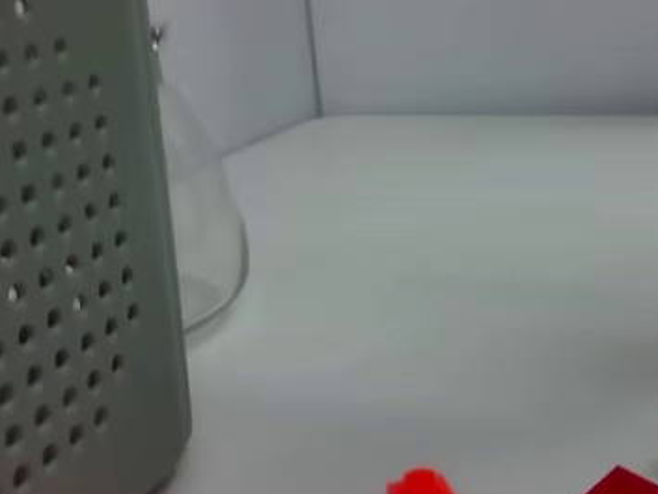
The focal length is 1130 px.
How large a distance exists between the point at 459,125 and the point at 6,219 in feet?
1.818

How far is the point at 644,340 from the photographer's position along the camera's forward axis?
39.7 centimetres

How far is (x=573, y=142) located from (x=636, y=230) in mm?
187

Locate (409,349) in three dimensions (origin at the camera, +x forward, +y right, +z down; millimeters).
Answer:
(411, 29, 37)

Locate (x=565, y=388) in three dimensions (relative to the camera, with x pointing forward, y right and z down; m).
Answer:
(0.367, 0.077, 0.046)

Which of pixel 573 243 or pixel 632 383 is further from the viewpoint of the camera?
pixel 573 243

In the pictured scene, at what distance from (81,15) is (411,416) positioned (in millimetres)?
164

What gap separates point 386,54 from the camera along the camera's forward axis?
0.822m

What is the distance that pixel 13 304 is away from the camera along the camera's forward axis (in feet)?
0.841

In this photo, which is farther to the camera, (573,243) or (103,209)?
(573,243)

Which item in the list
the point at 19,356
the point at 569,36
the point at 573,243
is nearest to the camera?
the point at 19,356

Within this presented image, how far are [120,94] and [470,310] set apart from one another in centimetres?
20.0

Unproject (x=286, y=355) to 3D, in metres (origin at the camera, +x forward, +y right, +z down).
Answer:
(0.420, -0.016, 0.040)

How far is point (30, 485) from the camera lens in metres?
0.264

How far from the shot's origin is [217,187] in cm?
48.0

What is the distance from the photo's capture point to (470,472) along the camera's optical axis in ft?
1.056

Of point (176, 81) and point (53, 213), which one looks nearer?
point (53, 213)

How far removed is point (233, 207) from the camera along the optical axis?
0.491 meters

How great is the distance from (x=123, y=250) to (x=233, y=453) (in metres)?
0.088

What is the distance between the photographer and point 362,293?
0.476 m

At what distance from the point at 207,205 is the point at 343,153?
0.268 m

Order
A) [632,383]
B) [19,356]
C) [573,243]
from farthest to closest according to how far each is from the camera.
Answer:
[573,243] → [632,383] → [19,356]

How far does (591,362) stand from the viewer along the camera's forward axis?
383 millimetres
